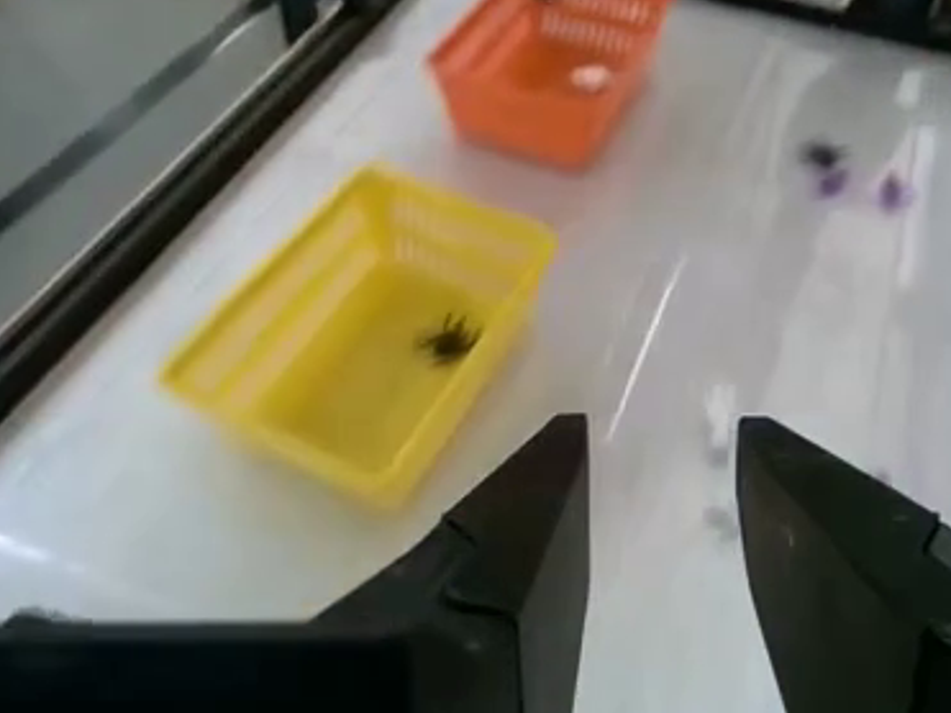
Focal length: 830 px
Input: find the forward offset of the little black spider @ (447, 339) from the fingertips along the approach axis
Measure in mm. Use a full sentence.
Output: The fingertips would come level with the little black spider @ (447, 339) after a forward move of 290 mm.
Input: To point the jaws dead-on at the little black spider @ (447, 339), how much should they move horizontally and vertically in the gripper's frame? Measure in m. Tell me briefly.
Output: The gripper should go 0.083 m left and 0.101 m down.
